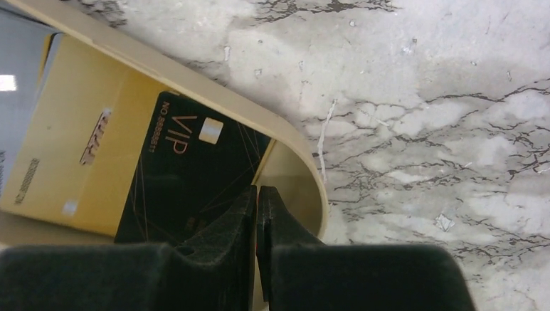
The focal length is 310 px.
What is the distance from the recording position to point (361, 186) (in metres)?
0.166

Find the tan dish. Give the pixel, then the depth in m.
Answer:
(294, 170), 0.158 m

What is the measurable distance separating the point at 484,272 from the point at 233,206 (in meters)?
0.165

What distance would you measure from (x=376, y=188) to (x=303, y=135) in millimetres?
50

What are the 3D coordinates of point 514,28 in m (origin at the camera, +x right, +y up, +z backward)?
(0.108, 0.058, -0.138)

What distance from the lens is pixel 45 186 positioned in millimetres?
145

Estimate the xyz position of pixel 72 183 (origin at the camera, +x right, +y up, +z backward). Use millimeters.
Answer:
(-97, -13, -146)

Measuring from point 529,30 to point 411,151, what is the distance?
73mm

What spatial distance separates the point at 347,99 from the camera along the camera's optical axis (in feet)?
0.494

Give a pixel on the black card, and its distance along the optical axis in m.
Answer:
(191, 174), 0.152 m

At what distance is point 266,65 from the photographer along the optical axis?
0.480 feet

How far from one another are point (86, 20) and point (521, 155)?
0.710 ft

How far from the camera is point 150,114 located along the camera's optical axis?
14.3 cm

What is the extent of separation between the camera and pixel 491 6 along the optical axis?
135 millimetres

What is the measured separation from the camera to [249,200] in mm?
120

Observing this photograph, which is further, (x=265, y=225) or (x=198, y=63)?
(x=198, y=63)

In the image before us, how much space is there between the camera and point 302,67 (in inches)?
5.76

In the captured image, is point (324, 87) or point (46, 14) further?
point (324, 87)
